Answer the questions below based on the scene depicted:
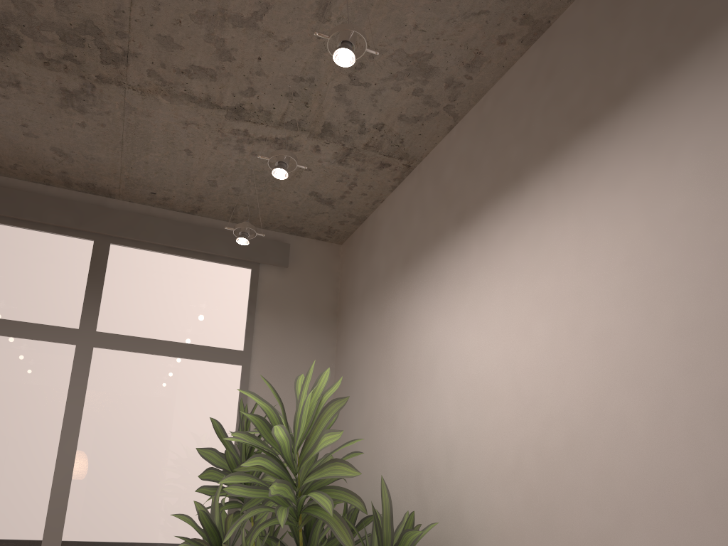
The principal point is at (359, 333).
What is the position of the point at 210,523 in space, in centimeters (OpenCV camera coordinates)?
(-72, 91, 302)

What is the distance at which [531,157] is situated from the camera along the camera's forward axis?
8.21 ft

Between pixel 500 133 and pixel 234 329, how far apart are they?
87.9 inches

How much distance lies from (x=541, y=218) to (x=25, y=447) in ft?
10.1

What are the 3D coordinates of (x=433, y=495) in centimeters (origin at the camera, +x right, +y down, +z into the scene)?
(34, 73, 286)

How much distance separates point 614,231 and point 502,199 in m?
0.73

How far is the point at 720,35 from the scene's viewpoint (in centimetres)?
172

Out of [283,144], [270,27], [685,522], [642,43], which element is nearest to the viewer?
[685,522]

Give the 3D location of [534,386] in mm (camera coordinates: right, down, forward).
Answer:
(634, 190, 2277)

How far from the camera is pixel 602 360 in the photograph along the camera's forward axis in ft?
6.47

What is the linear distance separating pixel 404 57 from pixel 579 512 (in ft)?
6.48

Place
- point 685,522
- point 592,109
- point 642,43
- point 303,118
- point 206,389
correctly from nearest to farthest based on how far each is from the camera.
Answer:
point 685,522 → point 642,43 → point 592,109 → point 303,118 → point 206,389

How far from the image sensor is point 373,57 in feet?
8.95

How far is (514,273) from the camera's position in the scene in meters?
2.50

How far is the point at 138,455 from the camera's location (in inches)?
150

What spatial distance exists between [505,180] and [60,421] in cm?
284

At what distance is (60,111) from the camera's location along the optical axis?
3.21m

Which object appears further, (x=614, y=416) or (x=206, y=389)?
(x=206, y=389)

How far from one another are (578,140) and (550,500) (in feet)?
4.15

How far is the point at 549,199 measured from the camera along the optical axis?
235cm

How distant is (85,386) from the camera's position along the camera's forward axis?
149 inches

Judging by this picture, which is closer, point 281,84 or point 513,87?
point 513,87

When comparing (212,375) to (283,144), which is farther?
(212,375)
